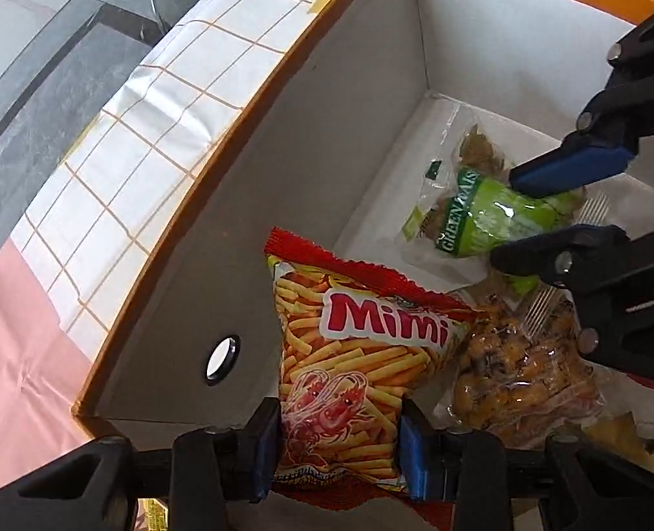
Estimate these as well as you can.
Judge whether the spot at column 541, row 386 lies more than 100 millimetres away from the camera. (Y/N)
Y
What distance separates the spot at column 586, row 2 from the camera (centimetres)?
Estimated at 14.6 centimetres.
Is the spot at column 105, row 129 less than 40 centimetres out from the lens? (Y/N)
Y
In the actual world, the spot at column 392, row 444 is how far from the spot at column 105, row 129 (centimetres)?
Approximately 27.9 centimetres.
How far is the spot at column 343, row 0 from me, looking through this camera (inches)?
Somewhere near 5.9 inches.
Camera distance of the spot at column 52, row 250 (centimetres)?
Looks like 27.4 centimetres.
